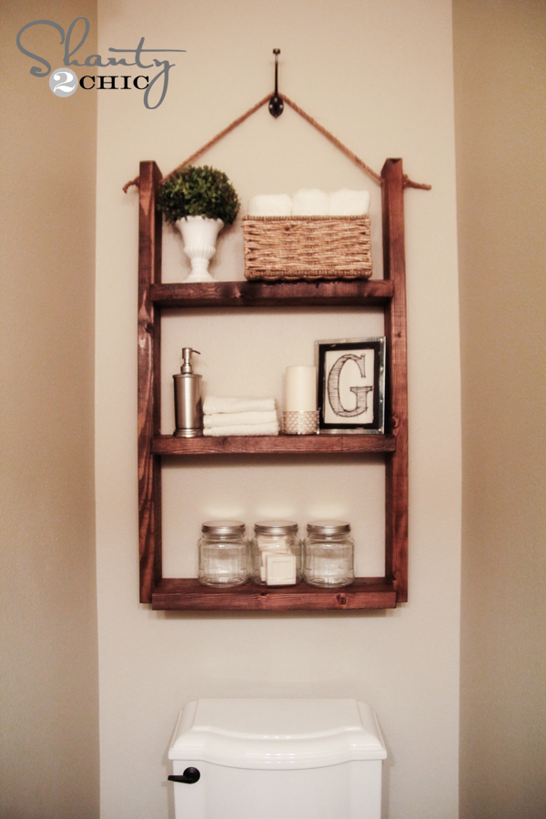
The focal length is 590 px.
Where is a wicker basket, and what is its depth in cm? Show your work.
Position in the image: (307, 247)
Edges: (245, 247), (370, 247)
Span in the image = 370 - 245 = 125 px
True span: about 24.9 cm
Depth = focal length * true span / span in the image = 590 * 24.9 / 125 = 117.5 cm
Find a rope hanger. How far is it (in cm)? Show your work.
Position in the image: (278, 111)
Edges: (128, 182), (429, 185)
Span in the image = sqrt((429 - 128)^2 + (185 - 182)^2) = 301 px
True span: about 68.1 cm
Depth = focal length * true span / span in the image = 590 * 68.1 / 301 = 133.5 cm
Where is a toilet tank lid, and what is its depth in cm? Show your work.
Position in the image: (278, 733)
Edges: (174, 733), (379, 733)
Span in the image = 379 - 174 = 205 px
True span: about 39.7 cm
Depth = focal length * true span / span in the image = 590 * 39.7 / 205 = 114.3 cm
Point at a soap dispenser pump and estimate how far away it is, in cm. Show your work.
Position in the image: (187, 399)
Edges: (187, 347), (188, 437)
Span in the image = sqrt((188 - 187)^2 + (437 - 347)^2) = 90 px
True span: about 18.7 cm
Depth = focal length * true span / span in the image = 590 * 18.7 / 90 = 122.6 cm
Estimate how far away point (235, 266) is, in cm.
134.1
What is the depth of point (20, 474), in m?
1.05
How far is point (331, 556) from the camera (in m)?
1.26
